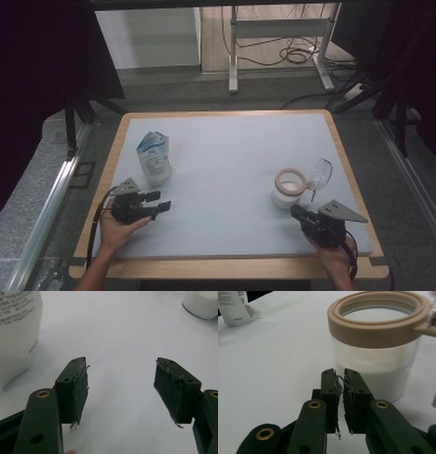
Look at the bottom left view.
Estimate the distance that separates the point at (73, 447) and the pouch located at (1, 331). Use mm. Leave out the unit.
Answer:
102
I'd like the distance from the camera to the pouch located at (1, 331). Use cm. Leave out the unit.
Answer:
10.6
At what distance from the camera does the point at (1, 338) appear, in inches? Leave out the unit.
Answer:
4.3
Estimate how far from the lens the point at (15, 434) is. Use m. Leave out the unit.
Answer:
0.066
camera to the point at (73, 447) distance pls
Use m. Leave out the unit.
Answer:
0.119
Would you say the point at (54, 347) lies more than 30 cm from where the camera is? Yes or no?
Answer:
no
